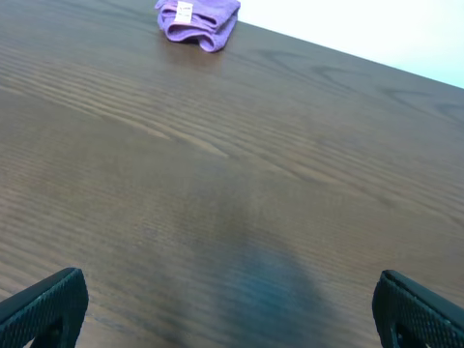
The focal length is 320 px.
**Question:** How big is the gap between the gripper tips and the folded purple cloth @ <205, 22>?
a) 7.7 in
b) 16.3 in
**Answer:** b) 16.3 in

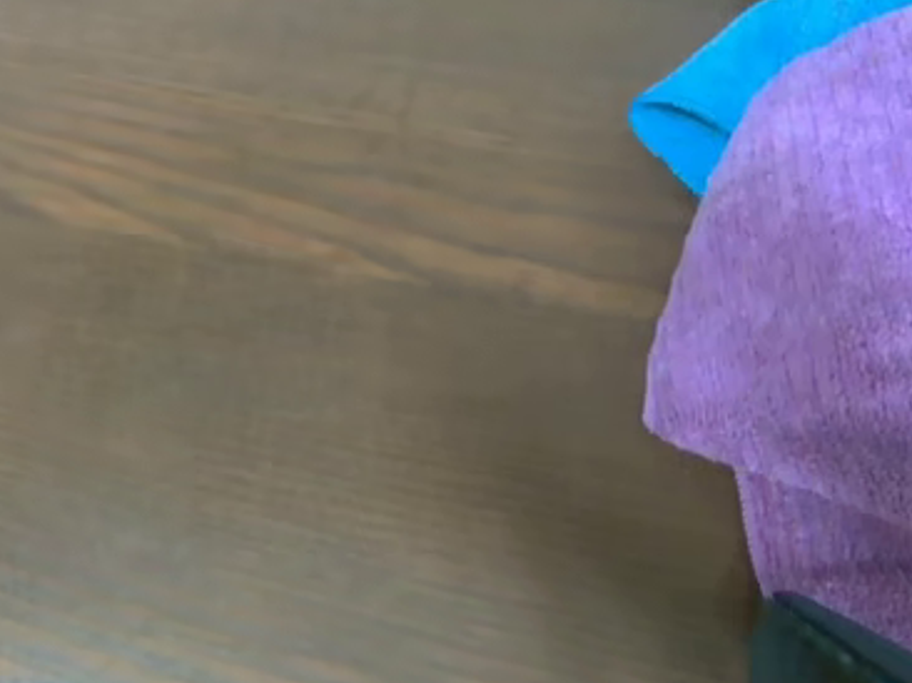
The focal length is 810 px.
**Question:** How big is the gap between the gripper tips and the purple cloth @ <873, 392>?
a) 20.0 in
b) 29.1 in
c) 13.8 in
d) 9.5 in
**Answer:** d) 9.5 in

